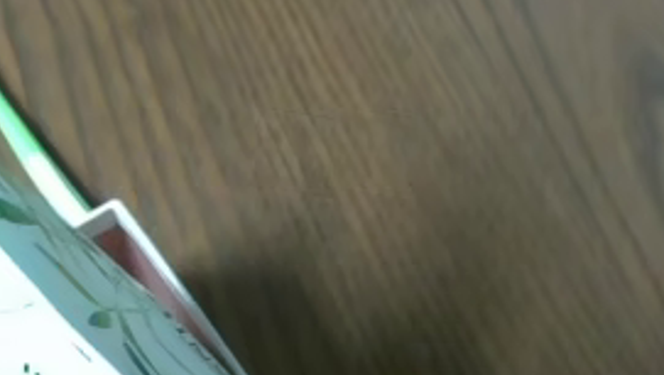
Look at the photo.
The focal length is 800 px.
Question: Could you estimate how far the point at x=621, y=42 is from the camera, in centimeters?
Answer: The point at x=621, y=42 sits about 35.0 centimeters away.

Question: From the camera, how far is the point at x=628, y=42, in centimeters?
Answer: Somewhere near 35.0 centimeters.

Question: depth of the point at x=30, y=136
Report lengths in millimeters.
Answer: Maybe 287 millimeters.

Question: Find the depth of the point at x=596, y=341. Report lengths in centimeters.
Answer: That's 30.2 centimeters.

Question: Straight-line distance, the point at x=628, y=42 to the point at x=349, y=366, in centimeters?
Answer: Best guess: 18.3 centimeters.

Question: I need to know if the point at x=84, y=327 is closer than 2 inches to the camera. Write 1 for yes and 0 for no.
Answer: 0

